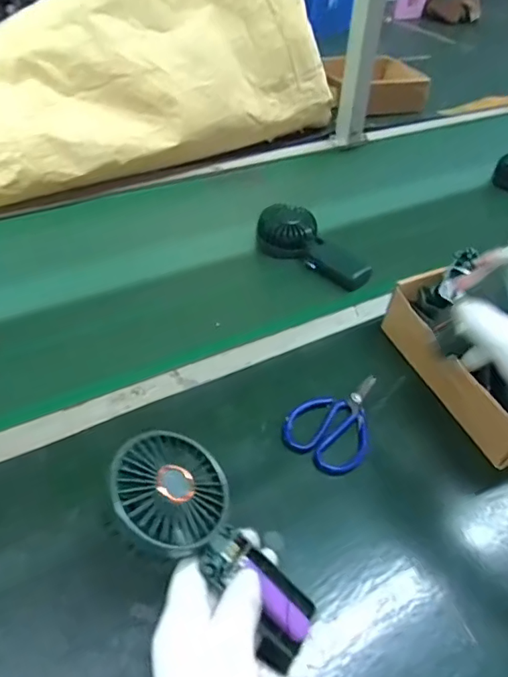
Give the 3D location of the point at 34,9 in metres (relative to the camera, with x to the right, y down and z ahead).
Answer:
(-0.344, -0.516, 0.808)

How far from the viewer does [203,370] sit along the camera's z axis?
0.568 metres

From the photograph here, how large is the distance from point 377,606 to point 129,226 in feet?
2.398

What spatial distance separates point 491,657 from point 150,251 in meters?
0.779

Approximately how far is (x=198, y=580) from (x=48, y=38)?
2.725ft

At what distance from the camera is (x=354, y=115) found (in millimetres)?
965

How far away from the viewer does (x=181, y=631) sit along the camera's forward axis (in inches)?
12.80

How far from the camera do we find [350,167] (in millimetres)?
1151

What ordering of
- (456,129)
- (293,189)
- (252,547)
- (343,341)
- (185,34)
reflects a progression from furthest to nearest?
(293,189) > (456,129) > (185,34) > (343,341) > (252,547)

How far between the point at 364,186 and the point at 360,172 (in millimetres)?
31

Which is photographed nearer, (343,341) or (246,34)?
(343,341)

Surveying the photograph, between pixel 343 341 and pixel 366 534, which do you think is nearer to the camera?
pixel 366 534

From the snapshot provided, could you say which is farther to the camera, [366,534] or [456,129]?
[456,129]

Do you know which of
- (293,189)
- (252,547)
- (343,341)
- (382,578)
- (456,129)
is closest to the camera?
(252,547)

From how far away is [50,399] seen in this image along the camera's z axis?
36.14 inches

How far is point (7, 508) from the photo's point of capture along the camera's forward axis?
1.436ft

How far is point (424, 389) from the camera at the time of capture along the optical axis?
557 millimetres

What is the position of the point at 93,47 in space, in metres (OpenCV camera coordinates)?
(-0.252, -0.455, 0.808)

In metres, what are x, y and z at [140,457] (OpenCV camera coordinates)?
(-0.080, 0.083, 0.362)

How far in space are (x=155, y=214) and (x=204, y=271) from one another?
0.435ft

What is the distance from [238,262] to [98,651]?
669 millimetres

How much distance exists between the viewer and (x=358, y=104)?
3.123 feet

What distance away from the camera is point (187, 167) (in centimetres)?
89.1
